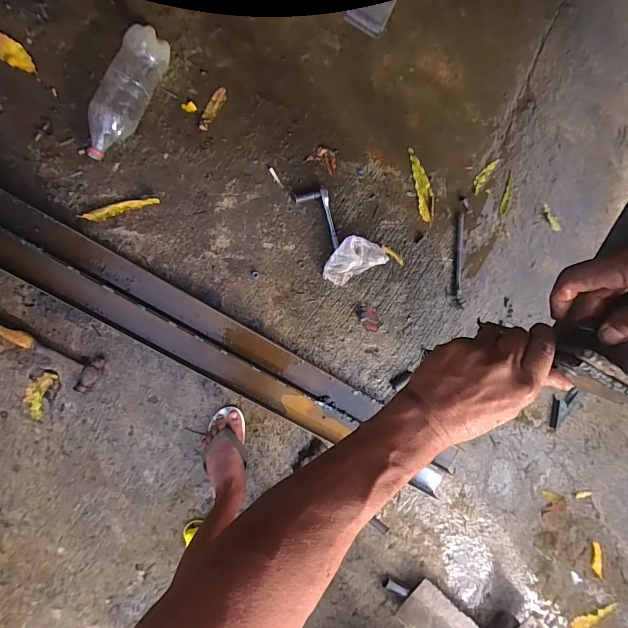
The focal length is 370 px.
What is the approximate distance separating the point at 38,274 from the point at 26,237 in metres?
0.077

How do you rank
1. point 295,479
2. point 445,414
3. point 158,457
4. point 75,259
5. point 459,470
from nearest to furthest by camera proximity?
point 295,479, point 445,414, point 75,259, point 158,457, point 459,470

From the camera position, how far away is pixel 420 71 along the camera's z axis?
3.105 ft

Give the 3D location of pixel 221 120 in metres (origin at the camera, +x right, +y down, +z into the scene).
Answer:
(-0.214, -0.448, 0.857)

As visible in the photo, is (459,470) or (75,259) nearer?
(75,259)

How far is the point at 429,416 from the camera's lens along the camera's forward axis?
0.305m

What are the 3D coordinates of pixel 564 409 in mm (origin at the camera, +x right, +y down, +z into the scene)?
(727, 277, 1076)

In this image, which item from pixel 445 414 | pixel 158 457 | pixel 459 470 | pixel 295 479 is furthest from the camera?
pixel 459 470

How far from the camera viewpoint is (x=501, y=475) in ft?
3.467

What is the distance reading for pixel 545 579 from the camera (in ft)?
3.573

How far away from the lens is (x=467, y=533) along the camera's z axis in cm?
103.6

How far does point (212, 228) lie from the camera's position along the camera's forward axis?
34.49 inches

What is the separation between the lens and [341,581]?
3.213 ft

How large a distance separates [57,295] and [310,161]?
0.651 m

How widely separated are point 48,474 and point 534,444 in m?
1.288

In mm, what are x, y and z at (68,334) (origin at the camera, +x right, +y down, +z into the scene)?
(-561, 48, 844)

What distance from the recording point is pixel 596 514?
111.1cm

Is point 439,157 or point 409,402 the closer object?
point 409,402

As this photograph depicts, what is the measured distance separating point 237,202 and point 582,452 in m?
1.214

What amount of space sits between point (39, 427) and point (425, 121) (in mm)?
1206

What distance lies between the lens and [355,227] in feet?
3.099

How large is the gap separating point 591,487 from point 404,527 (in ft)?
1.966

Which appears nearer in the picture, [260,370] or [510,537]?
[260,370]
